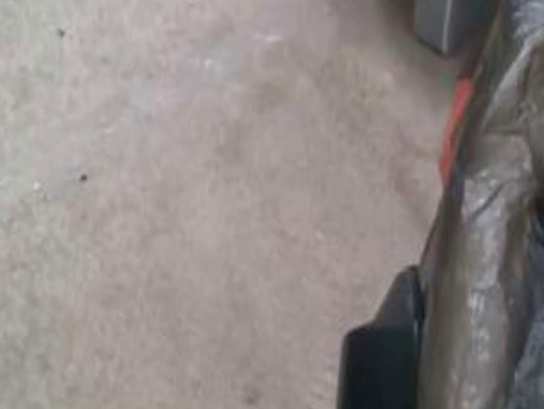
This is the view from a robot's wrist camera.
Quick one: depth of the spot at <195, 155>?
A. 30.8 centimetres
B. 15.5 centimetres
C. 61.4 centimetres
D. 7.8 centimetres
C
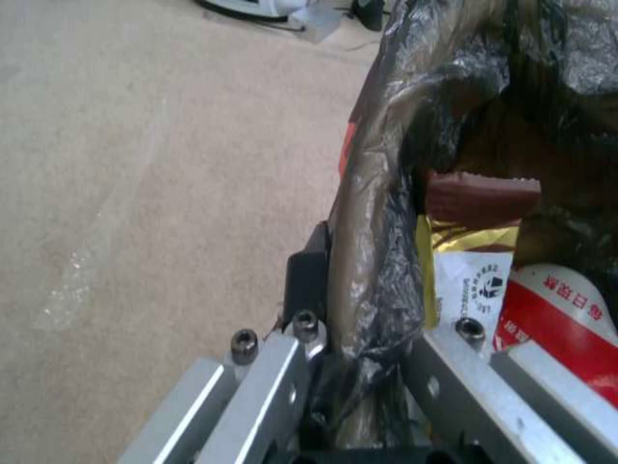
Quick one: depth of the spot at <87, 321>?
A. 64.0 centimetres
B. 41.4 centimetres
B
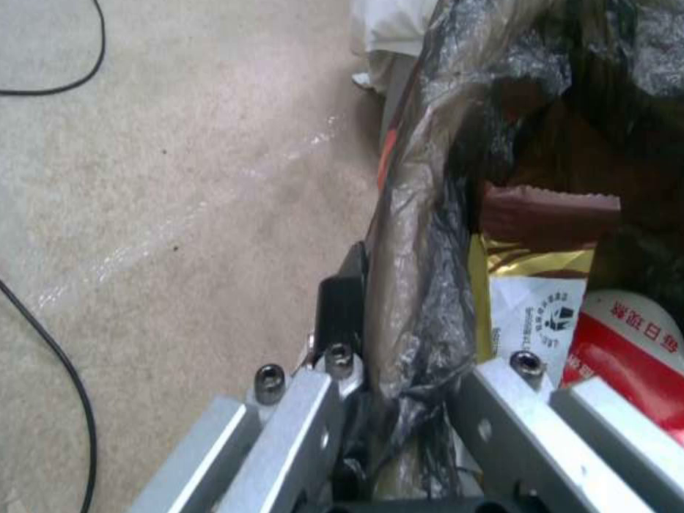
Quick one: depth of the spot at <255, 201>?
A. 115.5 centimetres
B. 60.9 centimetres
B
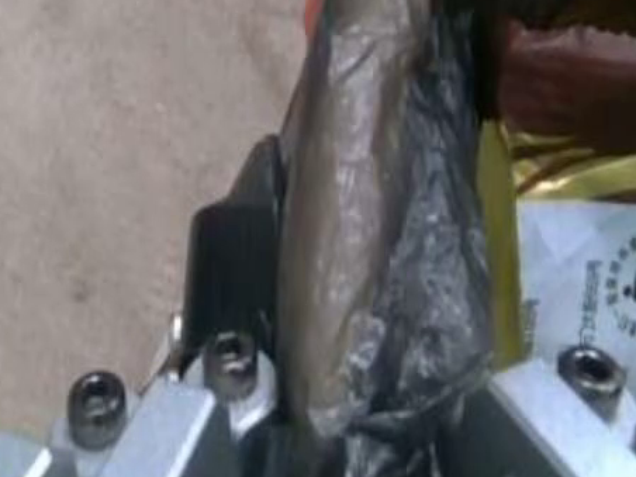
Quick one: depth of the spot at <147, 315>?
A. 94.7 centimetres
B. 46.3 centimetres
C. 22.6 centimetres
B
